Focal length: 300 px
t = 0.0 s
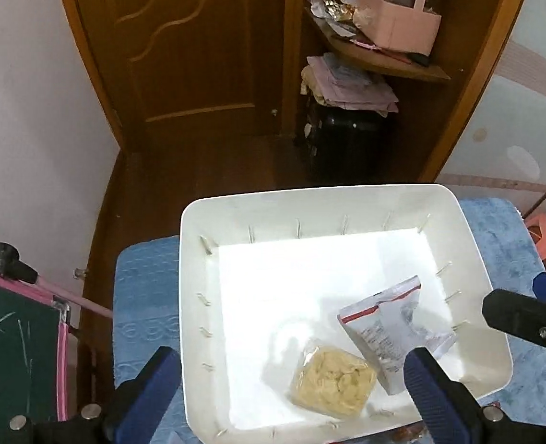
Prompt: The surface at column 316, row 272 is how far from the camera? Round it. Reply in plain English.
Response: Around 34 centimeters.

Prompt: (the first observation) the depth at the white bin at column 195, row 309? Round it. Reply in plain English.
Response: Somewhere near 27 centimeters.

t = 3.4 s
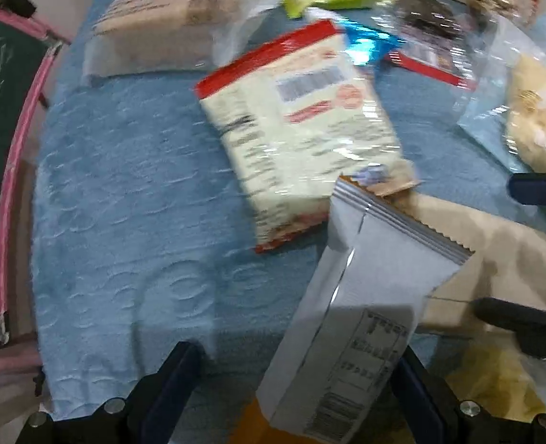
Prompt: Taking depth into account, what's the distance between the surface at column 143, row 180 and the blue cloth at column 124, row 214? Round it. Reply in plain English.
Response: Looks like 2 centimeters.

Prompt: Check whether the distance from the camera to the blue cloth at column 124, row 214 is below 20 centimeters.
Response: yes

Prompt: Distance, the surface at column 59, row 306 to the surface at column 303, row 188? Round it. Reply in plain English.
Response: It's about 13 centimeters.

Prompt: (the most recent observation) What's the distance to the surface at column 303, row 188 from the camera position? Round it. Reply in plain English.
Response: 11 centimeters from the camera.

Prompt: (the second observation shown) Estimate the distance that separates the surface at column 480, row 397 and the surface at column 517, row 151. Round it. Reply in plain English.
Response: About 13 centimeters, straight-line.

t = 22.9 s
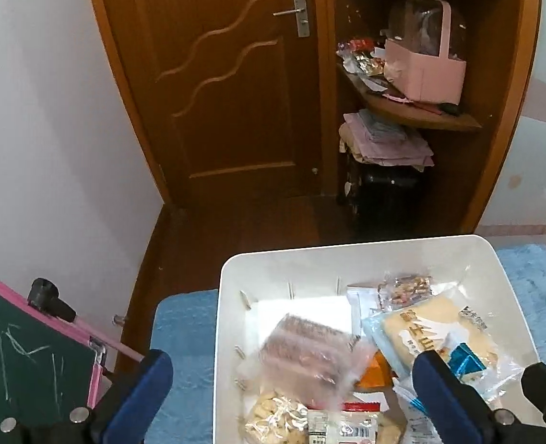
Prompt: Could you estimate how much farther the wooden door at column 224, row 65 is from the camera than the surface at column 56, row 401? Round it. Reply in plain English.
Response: That's about 74 centimeters.

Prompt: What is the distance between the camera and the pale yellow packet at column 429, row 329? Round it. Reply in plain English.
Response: Approximately 25 centimeters.

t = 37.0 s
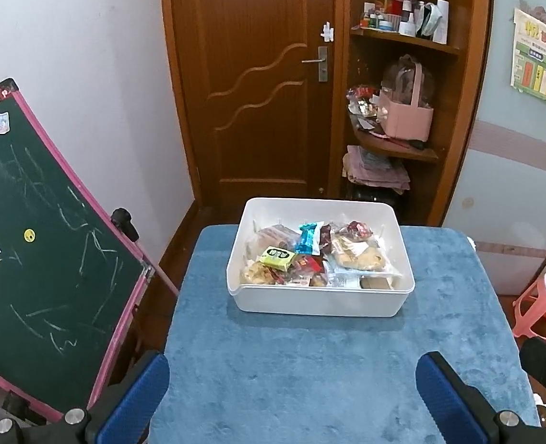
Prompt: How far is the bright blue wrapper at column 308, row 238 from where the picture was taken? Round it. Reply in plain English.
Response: Maybe 55 centimeters.

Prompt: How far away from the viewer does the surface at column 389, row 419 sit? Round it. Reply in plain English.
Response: About 33 centimeters.

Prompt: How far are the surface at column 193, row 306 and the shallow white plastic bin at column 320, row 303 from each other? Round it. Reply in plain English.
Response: My estimate is 24 centimeters.

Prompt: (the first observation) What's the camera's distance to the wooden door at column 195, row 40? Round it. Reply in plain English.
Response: Maybe 101 centimeters.

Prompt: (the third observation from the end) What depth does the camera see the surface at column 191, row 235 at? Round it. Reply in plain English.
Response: Looks like 12 centimeters.

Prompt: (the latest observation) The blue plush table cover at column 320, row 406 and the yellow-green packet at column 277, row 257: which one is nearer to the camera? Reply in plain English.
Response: The nearer one is the blue plush table cover.

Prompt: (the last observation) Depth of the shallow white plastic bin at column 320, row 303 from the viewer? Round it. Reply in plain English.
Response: I'd estimate 46 centimeters.

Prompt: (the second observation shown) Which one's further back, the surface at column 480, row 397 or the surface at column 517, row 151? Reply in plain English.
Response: the surface at column 517, row 151

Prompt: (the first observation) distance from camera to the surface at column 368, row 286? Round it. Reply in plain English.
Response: Depth: 33 centimeters.

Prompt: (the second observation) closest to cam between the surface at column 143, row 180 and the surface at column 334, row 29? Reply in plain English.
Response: Closer: the surface at column 334, row 29

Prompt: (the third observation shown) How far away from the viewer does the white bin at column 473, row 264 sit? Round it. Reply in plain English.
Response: 30 centimeters, roughly.

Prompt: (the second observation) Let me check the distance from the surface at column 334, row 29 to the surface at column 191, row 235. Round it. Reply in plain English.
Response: About 11 centimeters.

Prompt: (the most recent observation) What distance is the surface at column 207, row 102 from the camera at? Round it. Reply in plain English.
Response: 151 centimeters.

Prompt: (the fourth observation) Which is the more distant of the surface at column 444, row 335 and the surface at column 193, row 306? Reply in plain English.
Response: The surface at column 193, row 306, by depth.

